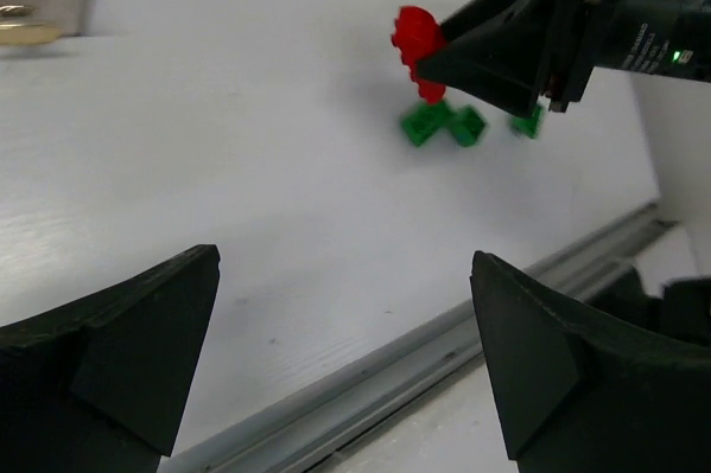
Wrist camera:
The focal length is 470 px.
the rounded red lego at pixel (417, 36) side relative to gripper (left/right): right
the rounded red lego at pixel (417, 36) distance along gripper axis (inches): 7.3
